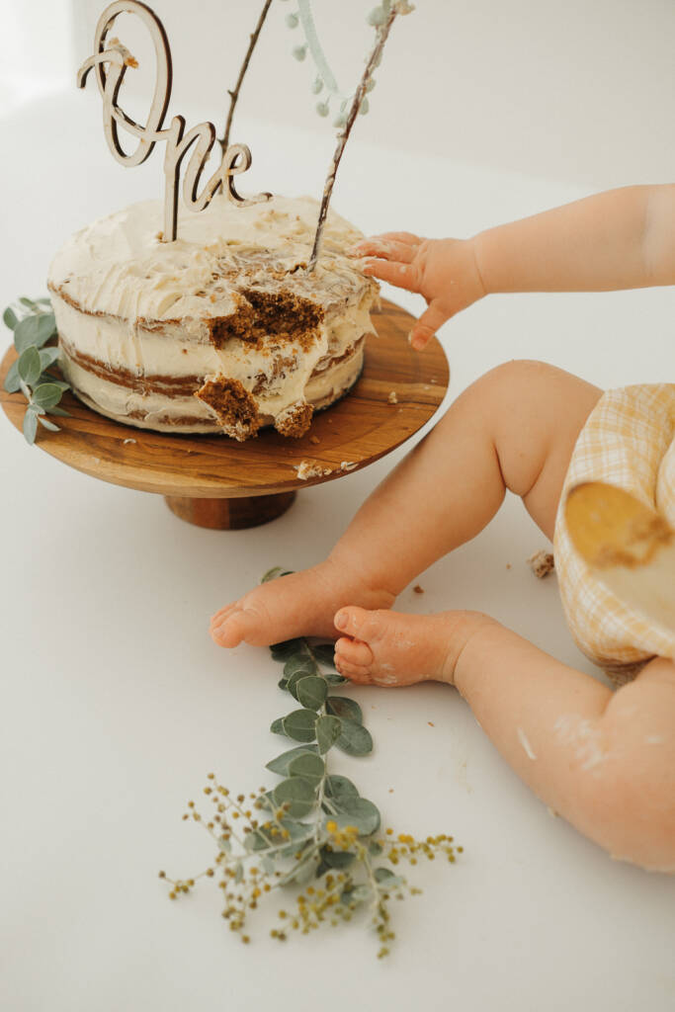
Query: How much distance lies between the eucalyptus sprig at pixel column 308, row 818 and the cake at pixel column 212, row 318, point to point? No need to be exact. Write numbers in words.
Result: Thirty centimetres
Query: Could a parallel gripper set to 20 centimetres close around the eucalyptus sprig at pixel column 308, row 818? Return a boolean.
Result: True
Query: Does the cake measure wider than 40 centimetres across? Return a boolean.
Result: False
